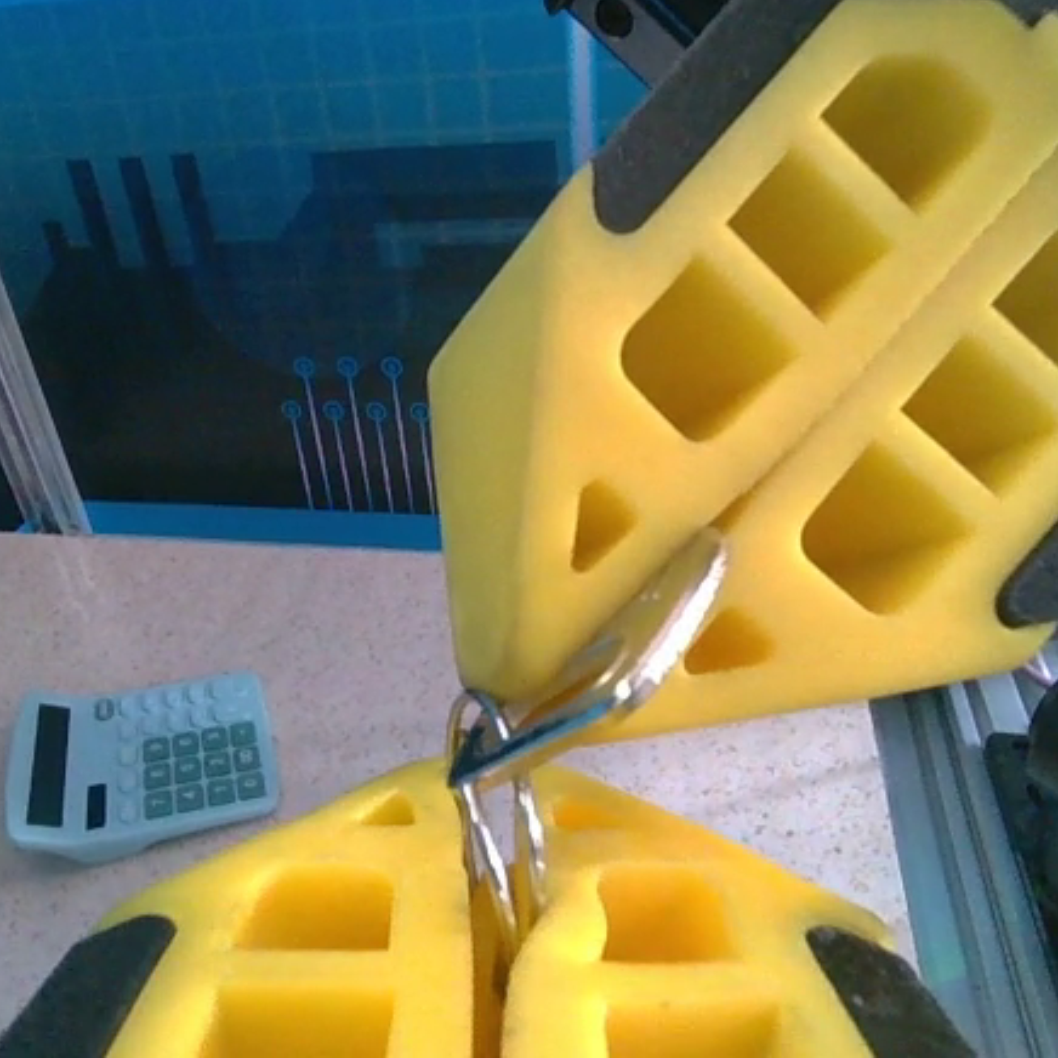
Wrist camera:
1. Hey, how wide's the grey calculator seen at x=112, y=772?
0.145m
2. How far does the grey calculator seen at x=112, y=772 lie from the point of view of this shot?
0.543m
